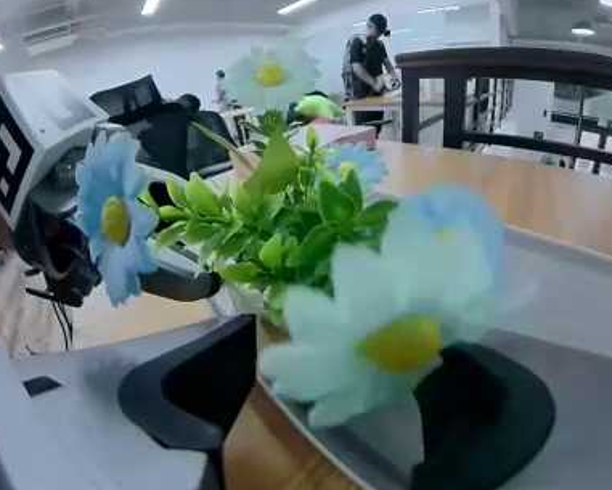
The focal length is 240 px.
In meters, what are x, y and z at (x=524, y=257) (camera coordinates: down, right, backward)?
(0.023, 0.222, -0.196)

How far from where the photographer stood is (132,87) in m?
0.79

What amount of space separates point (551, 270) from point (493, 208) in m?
0.16

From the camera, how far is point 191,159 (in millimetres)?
1094

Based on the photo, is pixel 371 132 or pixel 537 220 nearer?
pixel 537 220

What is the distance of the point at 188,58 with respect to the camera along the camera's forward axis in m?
4.19

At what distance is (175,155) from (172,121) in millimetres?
144

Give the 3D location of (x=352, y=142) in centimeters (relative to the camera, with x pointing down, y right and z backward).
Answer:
(-25.1, 11.2, -55.1)

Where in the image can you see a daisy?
(391, 298)

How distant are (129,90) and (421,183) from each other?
1.17 metres

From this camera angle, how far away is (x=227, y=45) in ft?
14.74

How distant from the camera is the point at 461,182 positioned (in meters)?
0.38

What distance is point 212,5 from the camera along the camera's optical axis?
12.255ft

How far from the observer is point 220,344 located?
0.08m

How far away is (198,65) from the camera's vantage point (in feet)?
14.34

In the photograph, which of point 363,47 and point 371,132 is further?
point 363,47

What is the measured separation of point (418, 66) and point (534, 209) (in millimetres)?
526
